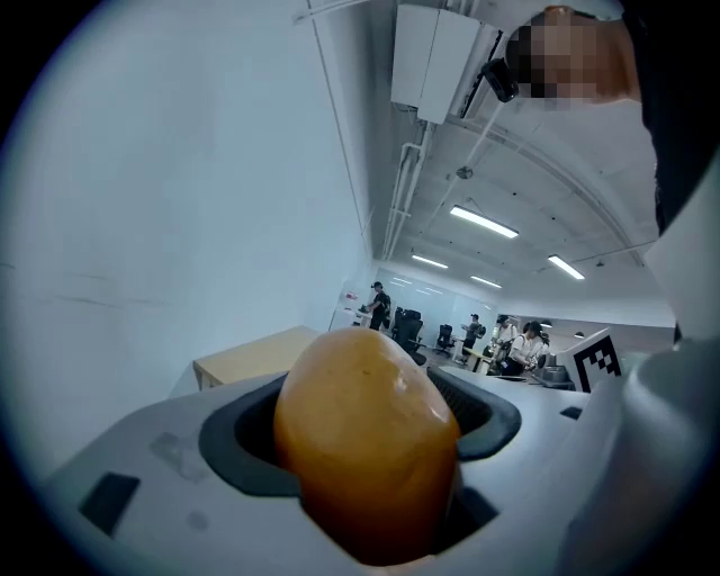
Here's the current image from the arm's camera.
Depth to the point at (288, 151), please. Approx. 54.6 centimetres.
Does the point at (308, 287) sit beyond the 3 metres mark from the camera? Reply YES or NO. NO.
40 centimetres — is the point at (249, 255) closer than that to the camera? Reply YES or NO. NO.
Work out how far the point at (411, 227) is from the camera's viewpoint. Approx. 472.6 centimetres.
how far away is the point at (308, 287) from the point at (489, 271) Approx. 538.8 centimetres.
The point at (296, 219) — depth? Approx. 81.4 centimetres.
